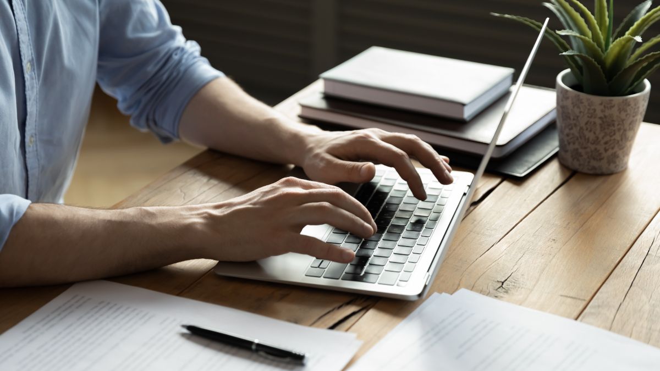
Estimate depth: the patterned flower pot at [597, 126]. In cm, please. 127.4
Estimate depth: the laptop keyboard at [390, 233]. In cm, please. 114.4
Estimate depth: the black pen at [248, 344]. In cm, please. 99.0
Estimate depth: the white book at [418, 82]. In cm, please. 141.4
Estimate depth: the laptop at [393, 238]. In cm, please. 113.3
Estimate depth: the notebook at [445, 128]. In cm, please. 135.1
